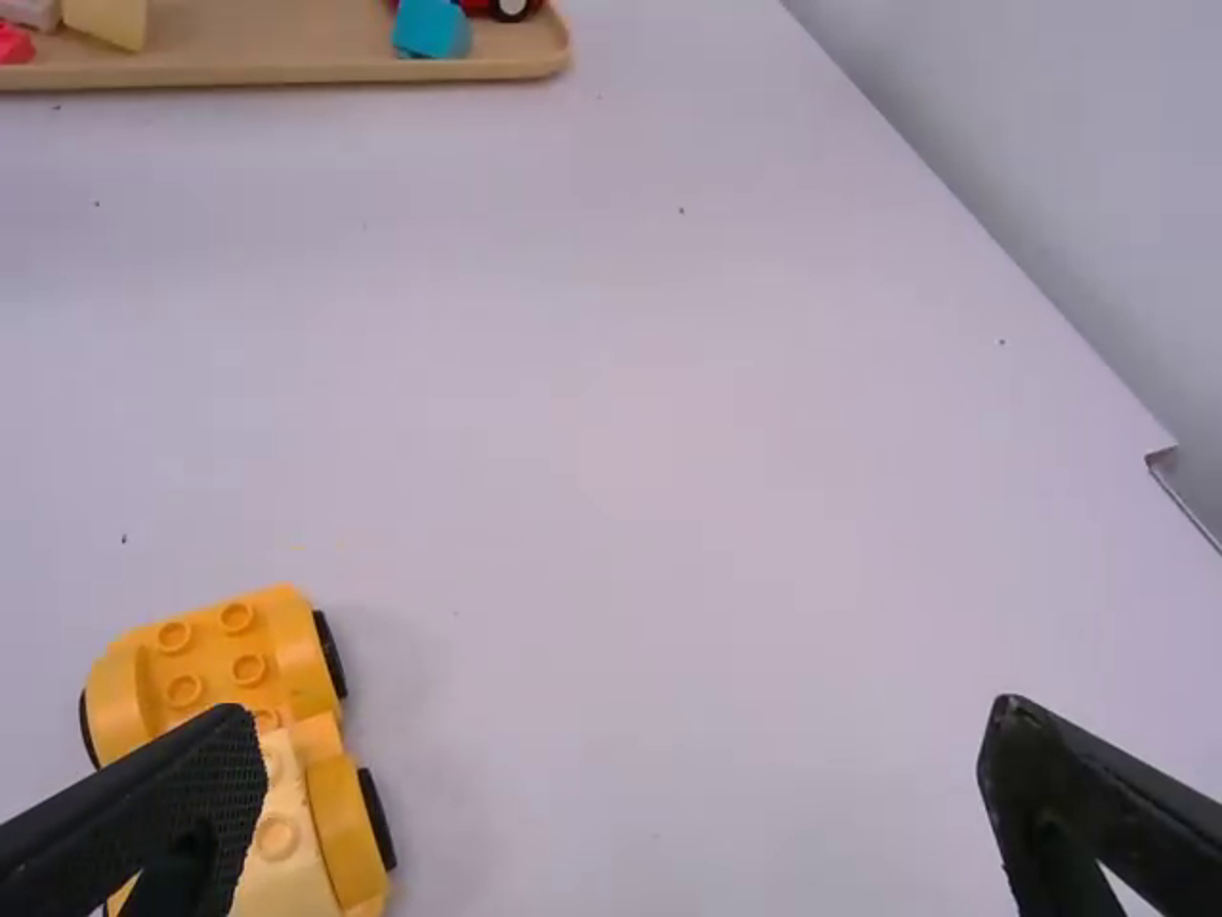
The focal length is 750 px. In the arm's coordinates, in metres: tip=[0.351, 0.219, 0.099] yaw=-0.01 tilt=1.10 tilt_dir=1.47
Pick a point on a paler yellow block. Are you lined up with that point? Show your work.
Paler yellow block: at (281, 841)
Going straight down, the gripper lands at: (528, 888)
Error right in the picture ≈ -0.059 m
Error up in the picture ≈ 0.003 m
Picture right, in the arm's axes = (cos(yaw), sin(yaw)) = (cos(-0.01), sin(-0.01)) = (1.000, -0.010)
Picture up, in the arm's axes = (-sin(yaw), cos(yaw)) = (0.010, 1.000)
Move = error right · picture right + error up · picture up = -0.059 · (1.000, -0.010) + 0.003 · (0.010, 1.000) = (-0.059, 0.004) m
New position = tip + move = (0.351, 0.219) + (-0.059, 0.004) = (0.292, 0.223) m
Distance to move = √((-0.059)² + 0.004²) = 0.059 m
Lined up (within 0.02 m)? 0.059 ≥ 0.02, so no
